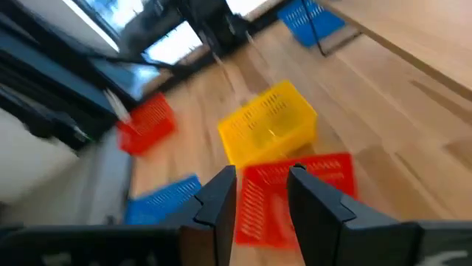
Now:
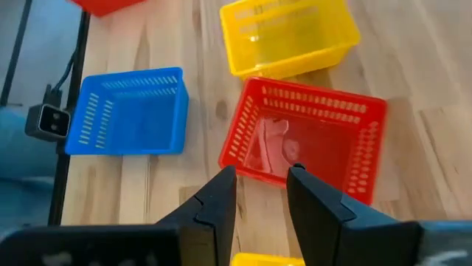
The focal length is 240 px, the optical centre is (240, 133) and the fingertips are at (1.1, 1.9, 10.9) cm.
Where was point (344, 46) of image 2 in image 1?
[307, 123]
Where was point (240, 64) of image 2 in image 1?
[238, 158]
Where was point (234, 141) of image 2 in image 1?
[245, 220]
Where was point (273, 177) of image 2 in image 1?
[287, 242]
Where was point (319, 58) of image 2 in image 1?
[294, 137]
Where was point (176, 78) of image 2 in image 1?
[194, 183]
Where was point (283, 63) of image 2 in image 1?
[270, 148]
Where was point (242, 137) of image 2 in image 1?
[253, 216]
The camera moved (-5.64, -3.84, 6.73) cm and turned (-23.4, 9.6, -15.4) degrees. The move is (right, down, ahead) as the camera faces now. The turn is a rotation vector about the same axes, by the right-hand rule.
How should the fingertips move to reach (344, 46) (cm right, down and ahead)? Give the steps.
Match in image 1: (307, 123)
Lens distortion: small
Without the rotation = (307, 123) rotated by (23.4, -9.6, 15.4) degrees = (283, 35)
Parallax in x = 283 - 344 = -61 px
Pixels from centre = 283 - 240 = 43 px
Depth = (focal length * move right - pixels from centre * move ahead) / parallax = (240 * (-5.64) - 43 * 6.73) / (-61) = (-1353.6 - 289.39) / (-61) = -1642.99 / (-61) = 26.9 cm
Right of the camera: about 11.8 cm
Down from the camera: about -9.8 cm
From the fingertips = (right, down, depth) - fingertips = (11.8, -9.8, 26.9) - (1.1, 1.9, 10.9) = (10.7, -11.7, 16.0) cm
Between the fingers? no
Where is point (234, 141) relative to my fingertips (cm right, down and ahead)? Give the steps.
Match in image 1: (245, 220)
Lens distortion: small
Without the rotation = (245, 220) rotated by (23.4, -9.6, 15.4) degrees = (196, 113)
Parallax in x = 196 - 234 = -38 px
Pixels from centre = 196 - 240 = -44 px
Depth = (focal length * move right - pixels from centre * move ahead) / parallax = (240 * (-5.64) - (-44) * 6.73) / (-38) = (-1353.6 - (-296.12)) / (-38) = -1057.48 / (-38) = 27.8 cm
Right of the camera = (x - centre x) * depth / focal length = (234 - 240) * 27.8 / 240 = -0.7 cm
Down from the camera = (y - centre y) * depth / focal length = (141 - 133) * 27.8 / 240 = 0.9 cm
From the fingertips = (right, down, depth) - fingertips = (-0.7, 0.9, 27.8) - (1.1, 1.9, 10.9) = (-1.8, -1.0, 16.9) cm
Between the fingers? no
